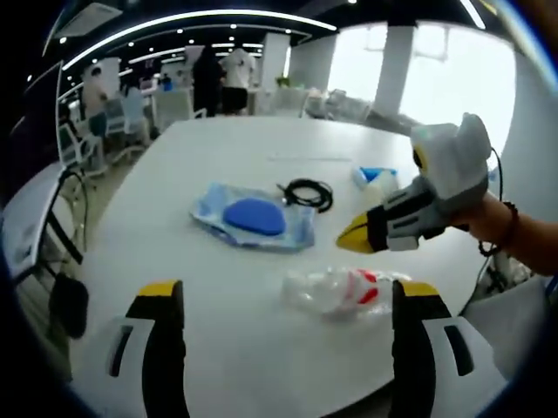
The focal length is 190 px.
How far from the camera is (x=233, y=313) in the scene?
0.194 metres

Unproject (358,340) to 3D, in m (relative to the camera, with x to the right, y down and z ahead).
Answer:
(0.093, 0.174, 0.176)

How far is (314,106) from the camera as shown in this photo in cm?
293.9

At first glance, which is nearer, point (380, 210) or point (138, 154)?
point (380, 210)

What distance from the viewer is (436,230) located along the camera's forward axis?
0.128 m

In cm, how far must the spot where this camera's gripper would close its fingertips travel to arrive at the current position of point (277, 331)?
11.8

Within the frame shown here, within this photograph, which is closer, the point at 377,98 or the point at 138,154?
the point at 138,154

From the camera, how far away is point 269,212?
0.333 m

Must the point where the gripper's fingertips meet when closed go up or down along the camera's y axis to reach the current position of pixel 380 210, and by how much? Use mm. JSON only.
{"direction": "up", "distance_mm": 43}

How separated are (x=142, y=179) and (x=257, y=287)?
1.375 feet

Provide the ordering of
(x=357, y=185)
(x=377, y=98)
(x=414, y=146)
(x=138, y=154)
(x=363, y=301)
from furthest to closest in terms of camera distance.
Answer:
(x=377, y=98) → (x=138, y=154) → (x=357, y=185) → (x=363, y=301) → (x=414, y=146)

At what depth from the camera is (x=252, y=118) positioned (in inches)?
36.17

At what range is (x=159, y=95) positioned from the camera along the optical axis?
167.9 cm

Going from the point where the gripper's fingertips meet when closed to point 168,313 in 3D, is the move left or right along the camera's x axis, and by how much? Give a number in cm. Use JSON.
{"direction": "left", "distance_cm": 5.1}

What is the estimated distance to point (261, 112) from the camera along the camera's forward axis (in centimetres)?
242.7

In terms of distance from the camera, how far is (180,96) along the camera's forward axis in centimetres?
161.1

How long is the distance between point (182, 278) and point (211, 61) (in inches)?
103.18

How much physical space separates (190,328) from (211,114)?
256.6 centimetres

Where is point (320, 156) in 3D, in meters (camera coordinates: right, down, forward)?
(0.115, -0.161, 0.600)

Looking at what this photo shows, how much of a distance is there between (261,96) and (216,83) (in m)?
0.781

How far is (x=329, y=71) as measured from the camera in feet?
11.819

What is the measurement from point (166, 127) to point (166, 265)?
242.1 cm

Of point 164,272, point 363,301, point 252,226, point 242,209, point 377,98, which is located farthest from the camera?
point 377,98

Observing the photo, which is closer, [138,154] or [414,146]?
[414,146]

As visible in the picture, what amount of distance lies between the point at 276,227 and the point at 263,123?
0.715m

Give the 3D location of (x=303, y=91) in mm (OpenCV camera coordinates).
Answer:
(214, -1375, 1939)

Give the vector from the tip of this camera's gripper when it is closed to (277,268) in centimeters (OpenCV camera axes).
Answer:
(-1.0, 4.3, 13.2)
